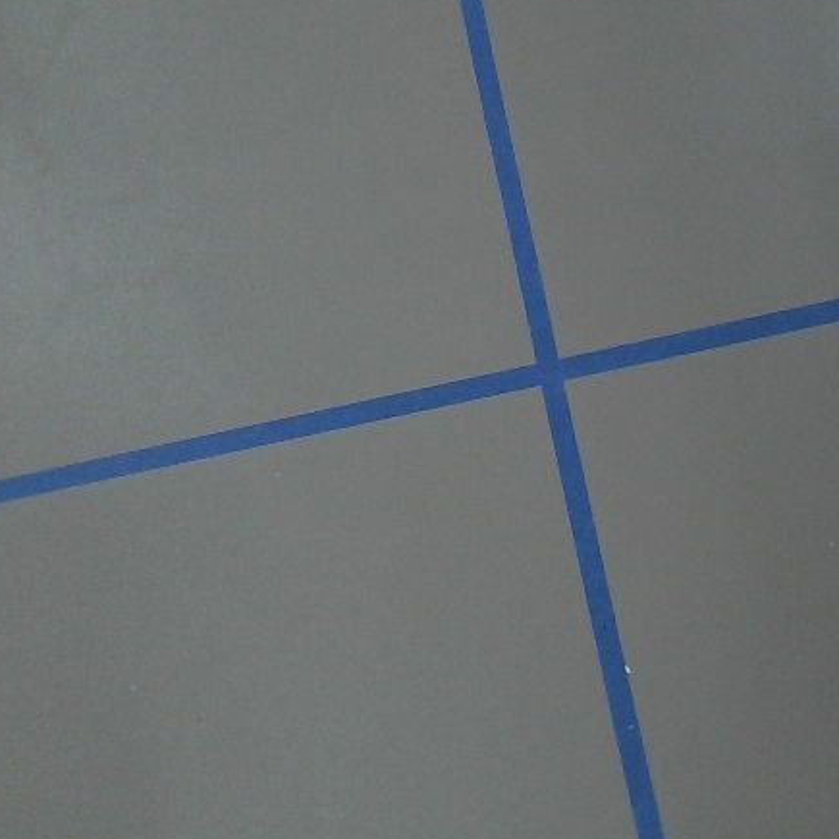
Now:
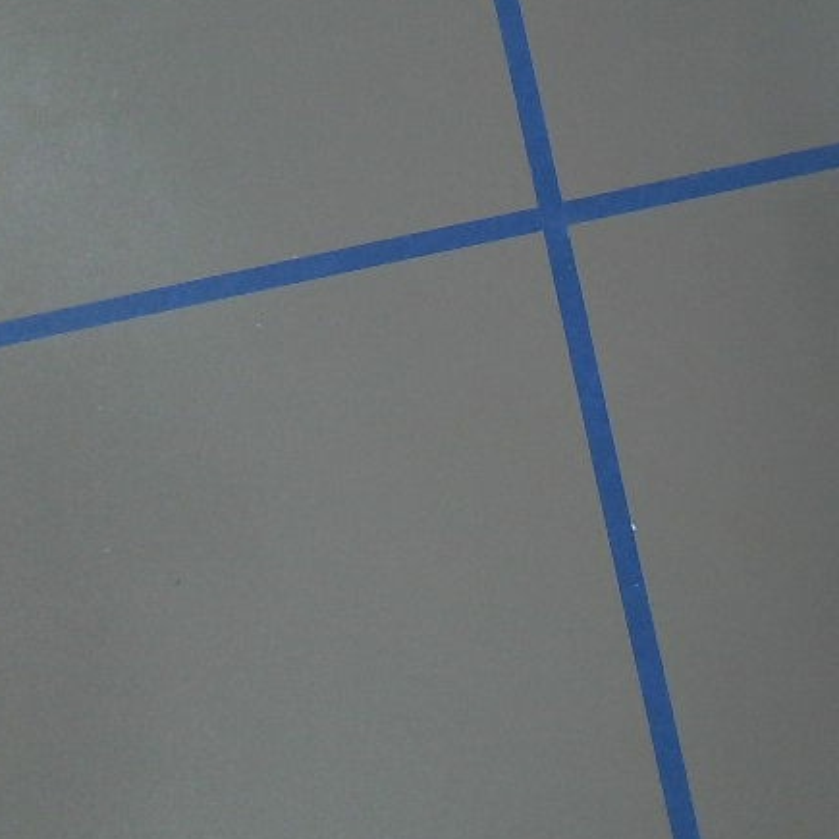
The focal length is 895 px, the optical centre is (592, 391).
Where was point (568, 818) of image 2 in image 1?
out of view
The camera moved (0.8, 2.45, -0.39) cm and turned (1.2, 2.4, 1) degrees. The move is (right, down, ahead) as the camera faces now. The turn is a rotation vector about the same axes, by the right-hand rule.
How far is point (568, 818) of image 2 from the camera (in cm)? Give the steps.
Match in image 1: out of view, so can't triangulate
Depth ≈ 34.3 cm
